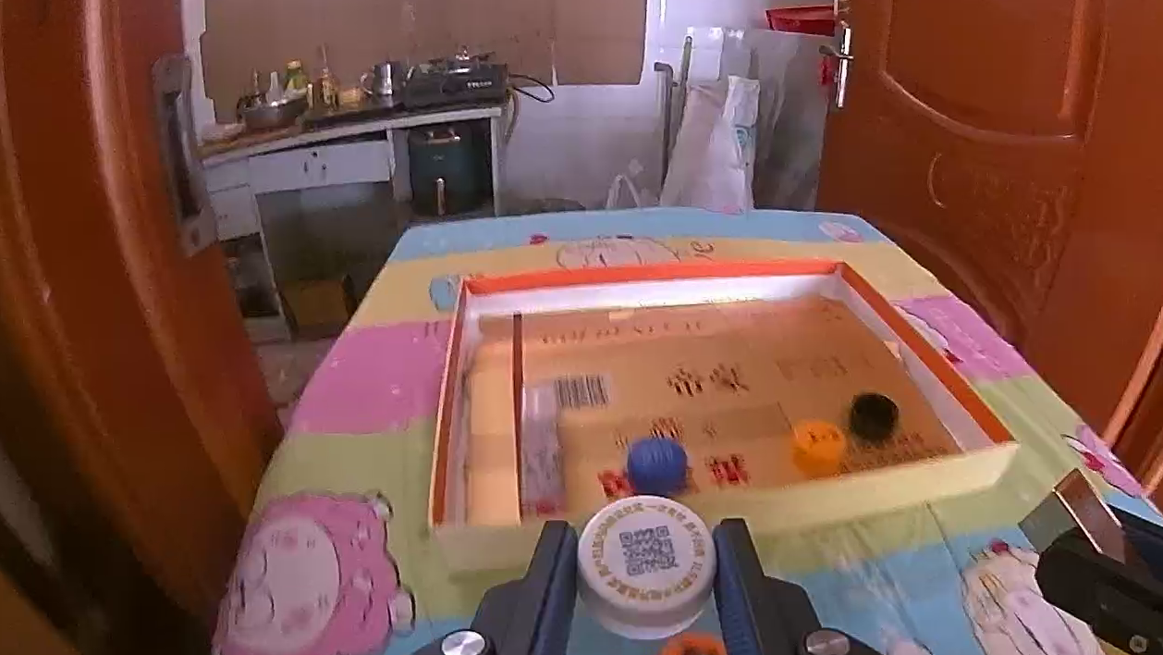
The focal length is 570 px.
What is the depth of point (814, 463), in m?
0.284
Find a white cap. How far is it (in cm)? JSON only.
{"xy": [644, 555], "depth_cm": 11.3}
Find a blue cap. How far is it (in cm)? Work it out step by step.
Position in the image: (654, 460)
Endpoints: (627, 464), (686, 468)
Span in the image = sqrt((686 - 627)^2 + (468 - 464)^2) = 59 px
Physical span ≈ 2.9 cm
Distance from the camera = focal length * physical span / span in the image = 570 * 2.9 / 59 = 28.0 cm
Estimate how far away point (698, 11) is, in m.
1.804
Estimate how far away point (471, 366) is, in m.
0.346
